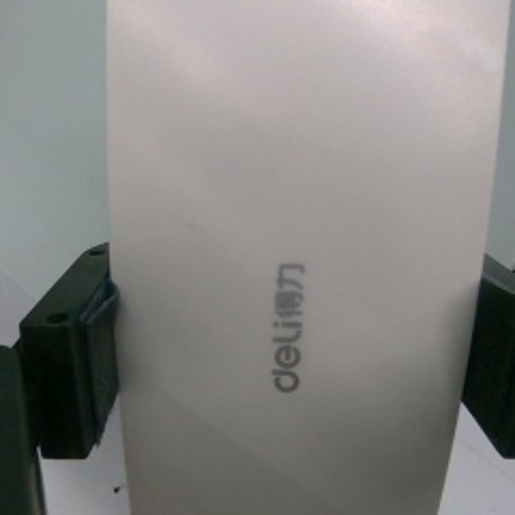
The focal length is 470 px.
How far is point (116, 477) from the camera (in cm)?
17.6
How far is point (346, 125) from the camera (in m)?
0.077
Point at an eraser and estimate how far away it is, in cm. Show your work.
Pixel: (290, 215)
Opposite edges: (112, 257), (481, 257)
Span in pixels = 481 − 112 = 369 px
Actual span ≈ 6.5 cm
Depth = focal length × actual span ÷ span in pixels = 470 × 6.5 ÷ 369 = 8.3 cm
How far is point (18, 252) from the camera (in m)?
0.207
